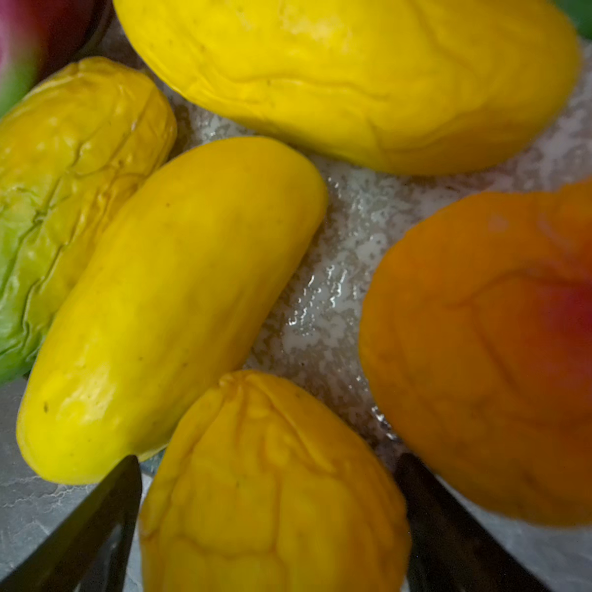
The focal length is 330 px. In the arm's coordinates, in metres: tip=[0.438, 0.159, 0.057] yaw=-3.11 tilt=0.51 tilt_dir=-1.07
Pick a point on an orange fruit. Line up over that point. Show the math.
Orange fruit: at (552, 319)
Where the gripper would land: (264, 479)
Error right in the image ≈ 0.054 m
Error up in the image ≈ 0.047 m
Image right, in the arm's axes = (cos(yaw), sin(yaw)) = (cos(-3.11), sin(-3.11)) = (-1.000, -0.032)
Image up, in the arm's axes = (-sin(yaw), cos(yaw)) = (0.032, -1.000)
Move = error right * image right + error up * image up = 0.054 * (-1.000, -0.032) + 0.047 * (0.032, -1.000) = (-0.052, -0.049) m
Goal = tip + move = (0.438, 0.159) + (-0.052, -0.049) = (0.386, 0.110) m
Distance to move = sqrt((-0.052)^2 + (-0.049)^2) = 0.071 m
Lined up to begin with (within 0.02 m)? 0.071 >= 0.02, so no
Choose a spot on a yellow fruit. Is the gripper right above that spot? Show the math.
Yellow fruit: at (407, 87)
Where the gripper would land: (264, 479)
Error right in the image ≈ 0.036 m
Error up in the image ≈ 0.094 m
Image right, in the arm's axes = (cos(yaw), sin(yaw)) = (cos(-3.11), sin(-3.11)) = (-1.000, -0.032)
Image up, in the arm's axes = (-sin(yaw), cos(yaw)) = (0.032, -1.000)
Move = error right * image right + error up * image up = 0.036 * (-1.000, -0.032) + 0.094 * (0.032, -1.000) = (-0.033, -0.095) m
Goal = tip + move = (0.438, 0.159) + (-0.033, -0.095) = (0.405, 0.064) m
Distance to move = sqrt((-0.033)^2 + (-0.095)^2) = 0.101 m
Lined up (within 0.02 m)? 0.101 >= 0.02, so no
